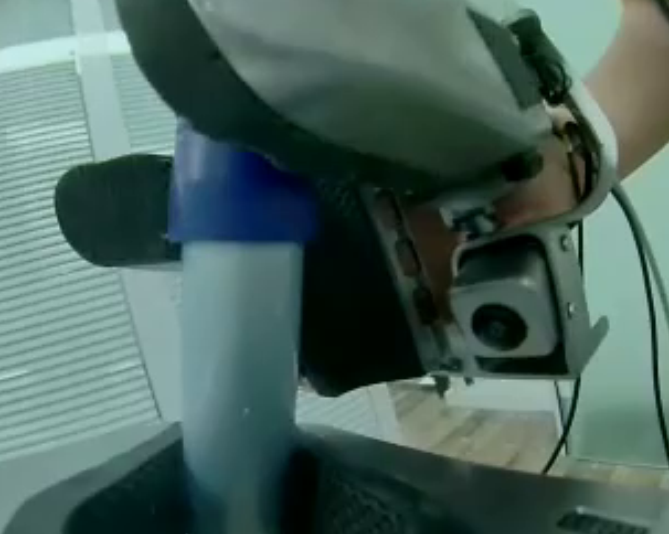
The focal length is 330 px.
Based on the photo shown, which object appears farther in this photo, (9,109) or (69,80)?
(69,80)

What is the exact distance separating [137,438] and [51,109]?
811 millimetres

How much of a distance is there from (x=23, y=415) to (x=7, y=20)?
3.704 ft

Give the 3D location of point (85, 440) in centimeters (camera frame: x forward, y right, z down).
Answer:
(48.0, -45.6, 35.1)

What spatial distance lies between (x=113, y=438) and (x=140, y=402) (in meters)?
0.09

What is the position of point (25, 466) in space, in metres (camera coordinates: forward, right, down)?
(0.399, -0.553, 0.405)

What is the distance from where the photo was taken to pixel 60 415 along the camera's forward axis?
46.4 cm

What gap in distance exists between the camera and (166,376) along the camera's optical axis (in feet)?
1.96

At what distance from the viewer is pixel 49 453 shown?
0.43 meters

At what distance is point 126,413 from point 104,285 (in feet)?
0.89

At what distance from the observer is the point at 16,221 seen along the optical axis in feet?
1.59

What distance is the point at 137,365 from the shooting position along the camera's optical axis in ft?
1.88

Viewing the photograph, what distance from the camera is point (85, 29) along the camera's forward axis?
25.83 inches

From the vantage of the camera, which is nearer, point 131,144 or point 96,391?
point 96,391

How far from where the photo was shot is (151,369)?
0.58 metres

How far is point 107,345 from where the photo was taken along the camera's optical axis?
1.790 ft

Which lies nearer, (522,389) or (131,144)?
(131,144)
